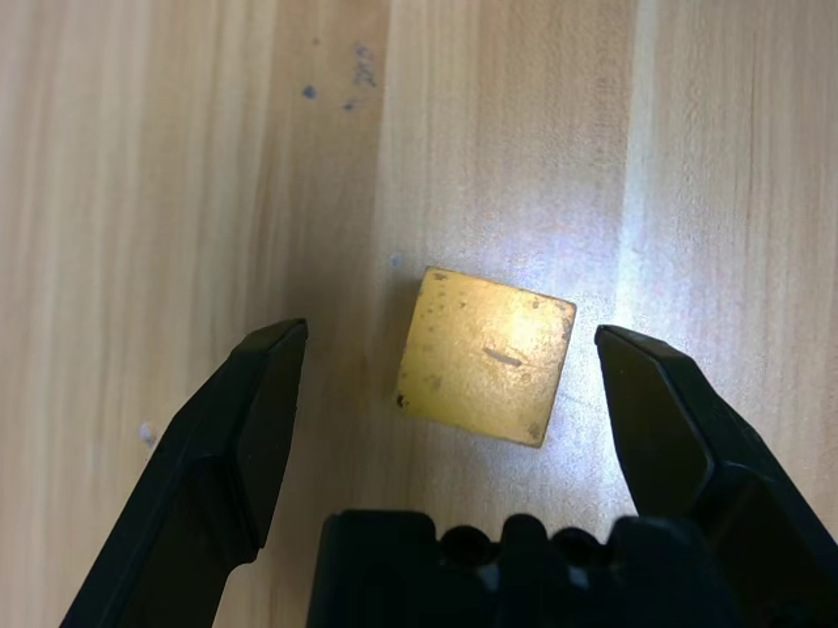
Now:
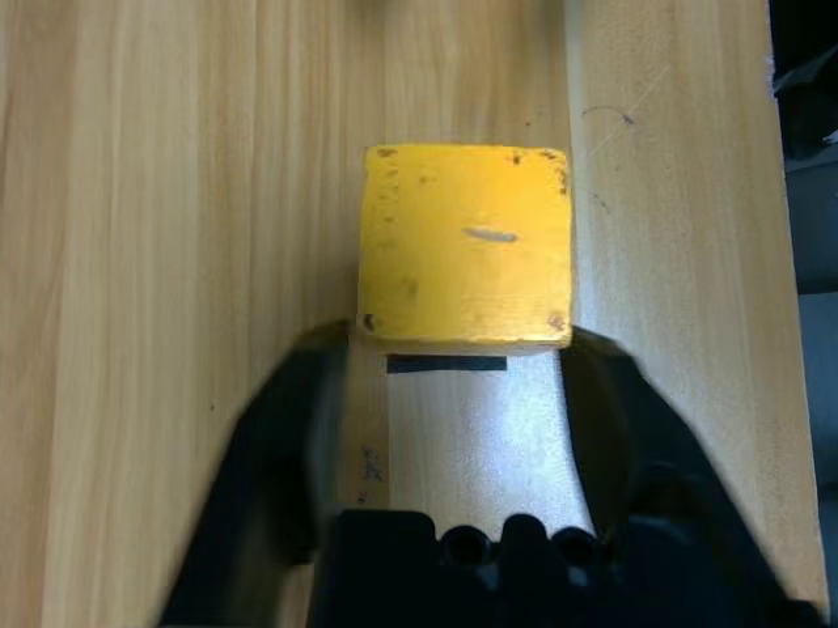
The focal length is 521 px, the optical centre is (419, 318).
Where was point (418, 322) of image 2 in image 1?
moved
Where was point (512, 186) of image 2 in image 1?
moved
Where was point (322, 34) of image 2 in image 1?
out of view
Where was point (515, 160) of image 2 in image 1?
moved
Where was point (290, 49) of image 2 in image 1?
out of view
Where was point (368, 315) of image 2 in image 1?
moved
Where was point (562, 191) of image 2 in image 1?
moved
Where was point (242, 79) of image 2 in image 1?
out of view
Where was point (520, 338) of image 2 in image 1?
moved
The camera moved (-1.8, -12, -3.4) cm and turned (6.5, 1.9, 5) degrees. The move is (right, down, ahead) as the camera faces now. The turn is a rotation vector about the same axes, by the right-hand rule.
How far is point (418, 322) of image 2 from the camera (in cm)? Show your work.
In image 1: it moved, so can't triangulate
Depth by eye ≈ 9.8 cm
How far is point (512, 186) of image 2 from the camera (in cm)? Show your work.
In image 1: it moved, so can't triangulate
Depth by eye ≈ 10.2 cm
